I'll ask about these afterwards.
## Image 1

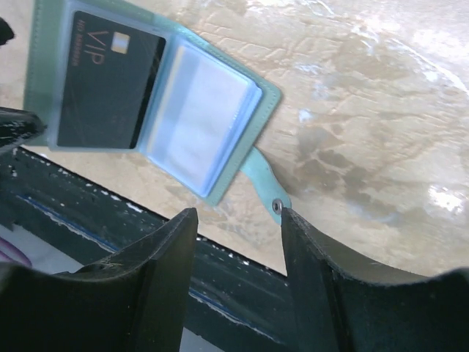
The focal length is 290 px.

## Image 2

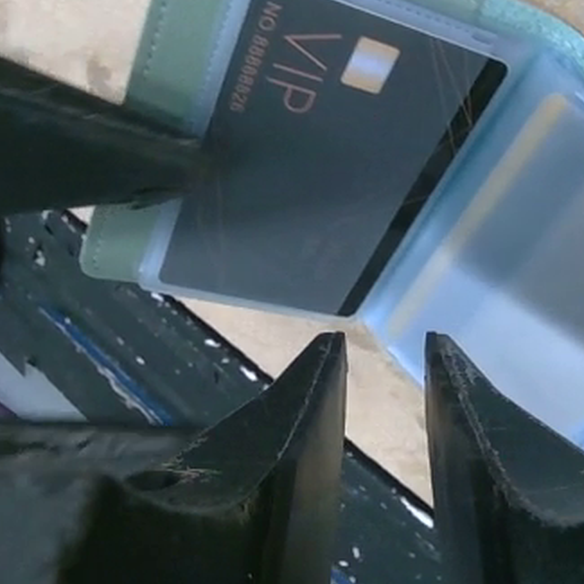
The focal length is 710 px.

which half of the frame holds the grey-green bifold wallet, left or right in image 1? Left
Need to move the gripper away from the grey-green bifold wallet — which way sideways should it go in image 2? Left
